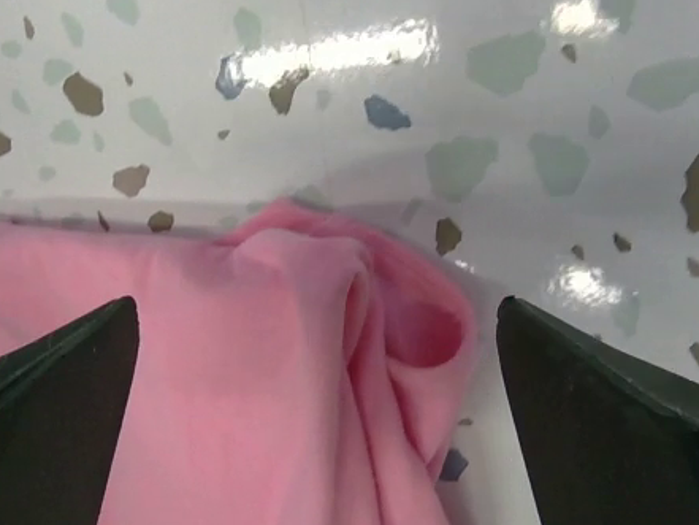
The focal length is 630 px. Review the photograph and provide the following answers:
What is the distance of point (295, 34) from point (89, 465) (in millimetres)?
140

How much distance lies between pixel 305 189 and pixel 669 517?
15.6 cm

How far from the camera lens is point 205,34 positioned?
20.8cm

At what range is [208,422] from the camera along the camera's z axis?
0.213 metres

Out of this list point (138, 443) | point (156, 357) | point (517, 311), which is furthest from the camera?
point (138, 443)

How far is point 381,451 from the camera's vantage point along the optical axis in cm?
19.3

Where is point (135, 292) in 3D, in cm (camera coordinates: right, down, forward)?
(-7.5, 1.0, 21.6)

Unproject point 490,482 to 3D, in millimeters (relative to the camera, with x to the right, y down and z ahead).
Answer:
(49, 77, 224)

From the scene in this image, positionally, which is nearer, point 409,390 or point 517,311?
point 517,311

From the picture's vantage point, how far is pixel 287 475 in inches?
7.92

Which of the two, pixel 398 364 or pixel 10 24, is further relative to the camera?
pixel 10 24

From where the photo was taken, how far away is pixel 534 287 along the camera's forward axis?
7.60 inches

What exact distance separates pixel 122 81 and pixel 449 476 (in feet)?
0.622

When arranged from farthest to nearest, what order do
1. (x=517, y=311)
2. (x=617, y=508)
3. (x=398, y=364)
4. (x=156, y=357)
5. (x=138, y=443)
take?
1. (x=138, y=443)
2. (x=156, y=357)
3. (x=398, y=364)
4. (x=517, y=311)
5. (x=617, y=508)

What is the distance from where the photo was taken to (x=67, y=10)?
227 millimetres

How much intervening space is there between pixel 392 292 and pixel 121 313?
0.094 meters

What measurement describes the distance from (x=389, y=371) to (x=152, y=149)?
4.83 inches

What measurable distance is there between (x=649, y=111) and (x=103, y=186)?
0.653ft

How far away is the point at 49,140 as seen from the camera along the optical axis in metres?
0.254

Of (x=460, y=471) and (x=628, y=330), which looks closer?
(x=628, y=330)

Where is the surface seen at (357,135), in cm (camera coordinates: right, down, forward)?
(0.2, -4.1, 19.9)

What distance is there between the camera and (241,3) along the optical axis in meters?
0.199

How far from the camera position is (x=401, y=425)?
0.644 ft
